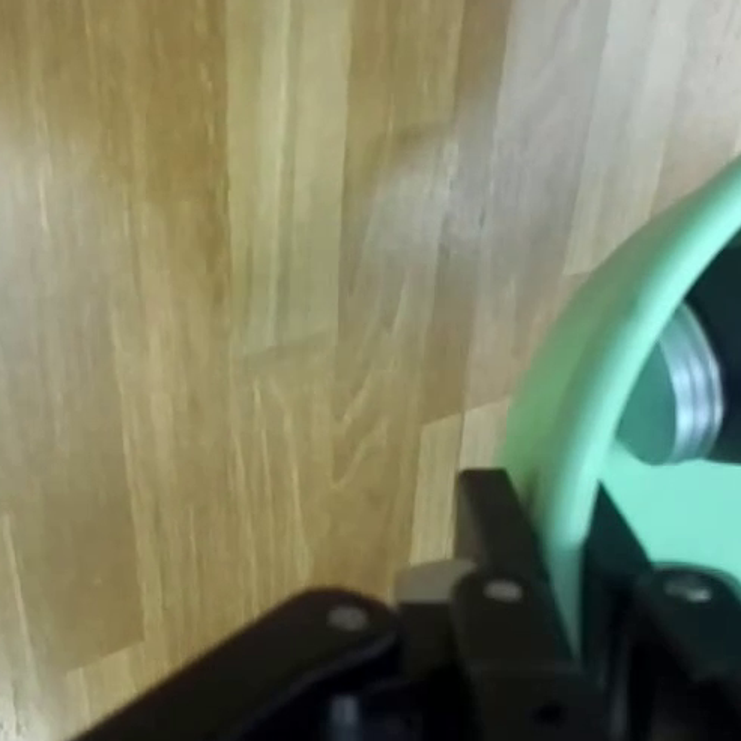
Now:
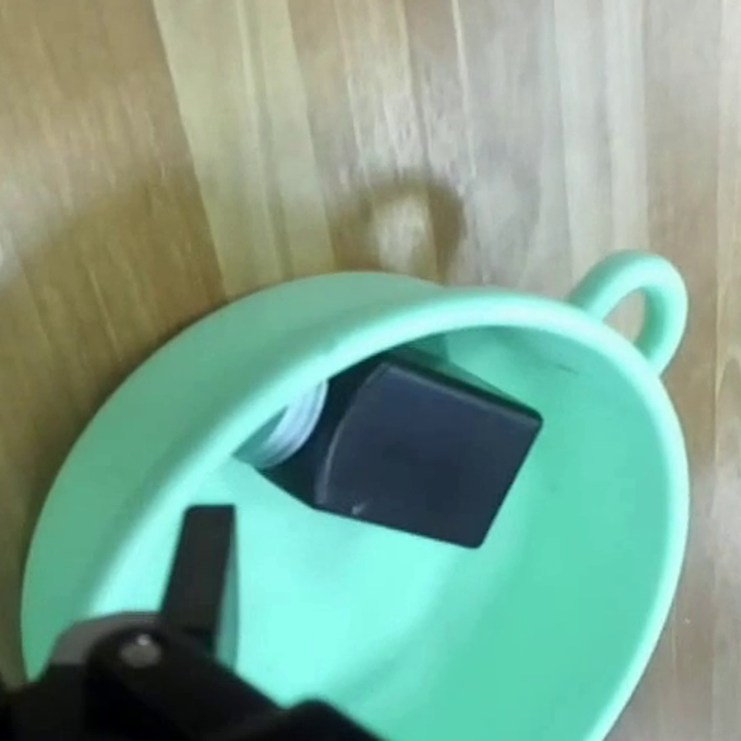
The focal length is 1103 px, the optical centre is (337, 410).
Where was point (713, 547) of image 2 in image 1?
hidden
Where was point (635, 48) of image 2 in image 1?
out of view
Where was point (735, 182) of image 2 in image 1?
out of view
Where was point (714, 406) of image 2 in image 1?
hidden
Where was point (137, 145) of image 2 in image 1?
out of view
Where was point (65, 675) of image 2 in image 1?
on the gripper
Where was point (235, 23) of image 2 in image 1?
out of view
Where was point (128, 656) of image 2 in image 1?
on the gripper
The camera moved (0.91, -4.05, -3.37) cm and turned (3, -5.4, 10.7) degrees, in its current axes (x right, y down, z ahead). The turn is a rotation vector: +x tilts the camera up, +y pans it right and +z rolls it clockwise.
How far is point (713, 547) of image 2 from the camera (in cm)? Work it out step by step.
Same point in image 1: hidden, so can't triangulate
Depth by eye ≈ 37.3 cm
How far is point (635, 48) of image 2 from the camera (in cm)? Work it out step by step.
Same point in image 1: out of view, so can't triangulate
Depth by eye ≈ 26.7 cm
